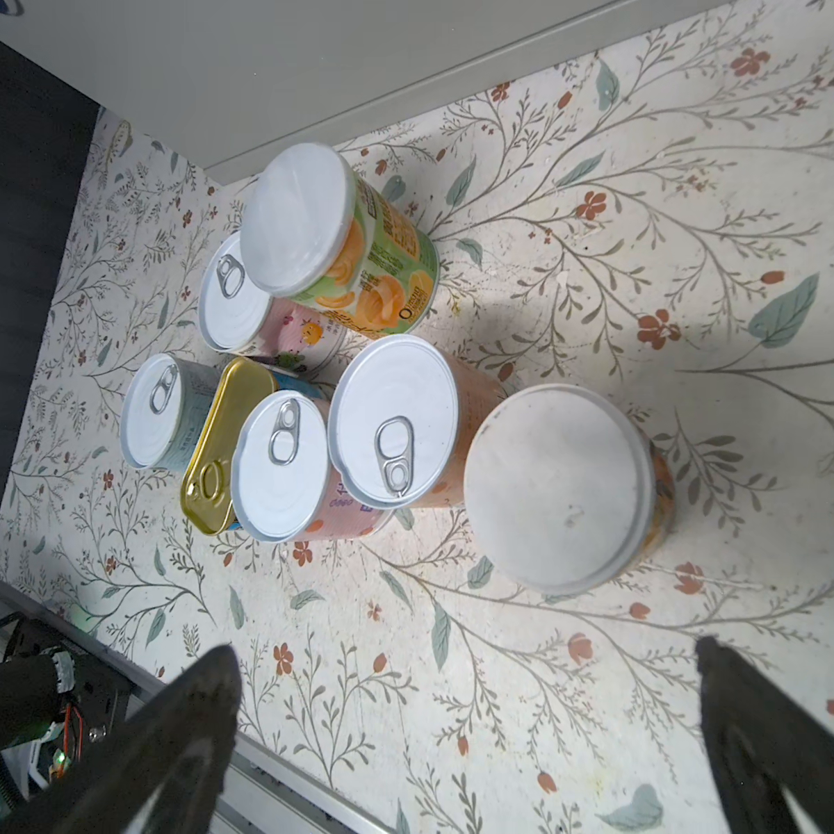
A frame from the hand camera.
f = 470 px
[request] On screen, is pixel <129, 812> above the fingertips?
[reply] nope
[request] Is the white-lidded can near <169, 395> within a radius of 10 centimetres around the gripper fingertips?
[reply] nope
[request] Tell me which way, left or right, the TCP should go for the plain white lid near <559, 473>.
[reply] right
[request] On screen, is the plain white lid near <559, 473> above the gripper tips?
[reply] yep
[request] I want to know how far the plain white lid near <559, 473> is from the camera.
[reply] ~15.6 centimetres
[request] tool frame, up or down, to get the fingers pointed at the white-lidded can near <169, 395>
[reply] down
